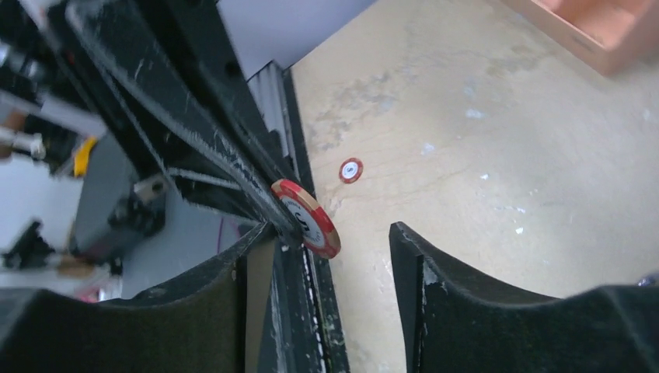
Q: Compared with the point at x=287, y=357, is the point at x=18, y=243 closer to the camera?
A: No.
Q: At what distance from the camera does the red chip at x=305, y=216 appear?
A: 138 millimetres.
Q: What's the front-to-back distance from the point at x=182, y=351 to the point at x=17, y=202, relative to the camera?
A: 2285 millimetres.
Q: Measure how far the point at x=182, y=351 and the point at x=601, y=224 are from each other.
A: 362 millimetres.
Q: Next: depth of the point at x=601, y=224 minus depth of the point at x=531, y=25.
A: -110 millimetres.
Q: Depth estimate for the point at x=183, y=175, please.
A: 169 millimetres.
